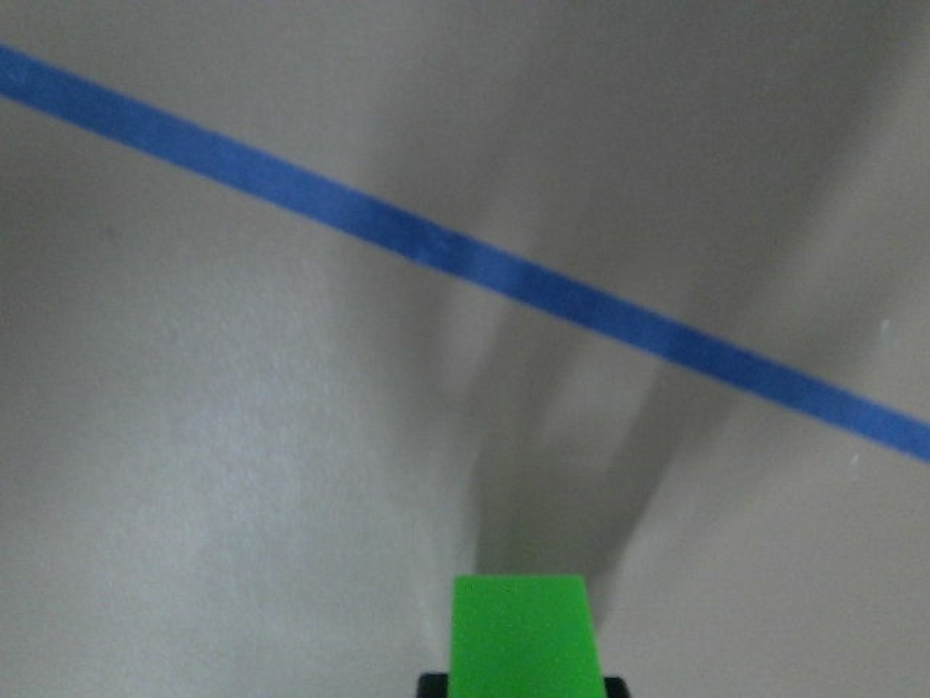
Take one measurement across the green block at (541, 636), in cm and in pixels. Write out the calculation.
Physical size ≈ 3.0 cm
Endpoints: (452, 636), (593, 636)
Size in the image = 593 − 452 = 141 px
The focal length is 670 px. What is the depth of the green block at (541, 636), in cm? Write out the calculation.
Distance = focal length × physical size ÷ size in the image = 670 × 3.0 ÷ 141 = 14.3 cm
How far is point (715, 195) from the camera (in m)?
0.160
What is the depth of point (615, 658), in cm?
20.6
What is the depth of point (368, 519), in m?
0.186
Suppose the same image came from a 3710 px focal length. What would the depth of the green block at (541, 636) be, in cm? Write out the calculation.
Distance = focal length × physical size ÷ size in the image = 3710 × 3.0 ÷ 141 = 78.9 cm
